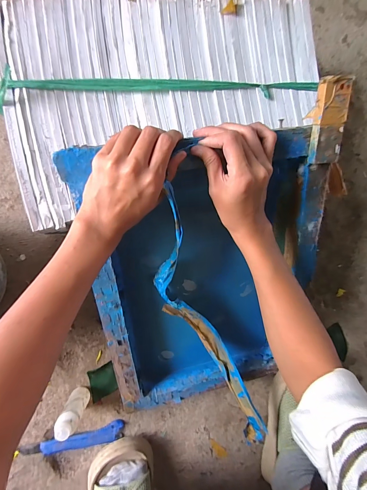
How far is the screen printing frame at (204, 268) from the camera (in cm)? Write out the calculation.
Edges: (189, 155), (189, 395)
Real size across the view ≈ 34.1 cm
Apparent size = 395 − 155 = 240 px
Focal length ≈ 270 px
Distance = focal length × real size / apparent size = 270 × 34.1 / 240 = 38.4 cm
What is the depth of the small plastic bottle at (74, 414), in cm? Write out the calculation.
Edges: (86, 387), (57, 441)
Real size across the view ≈ 9.3 cm
Apparent size = √((86 − 57)² + (441 − 387)²) = 61 px
Distance = focal length × real size / apparent size = 270 × 9.3 / 61 = 41.2 cm
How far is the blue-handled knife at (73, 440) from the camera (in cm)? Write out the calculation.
Edges: (18, 453), (125, 422)
Real size across the view ≈ 18.6 cm
Apparent size = √((125 − 18)² + (453 − 422)²) = 111 px
Distance = focal length × real size / apparent size = 270 × 18.6 / 111 = 45.2 cm
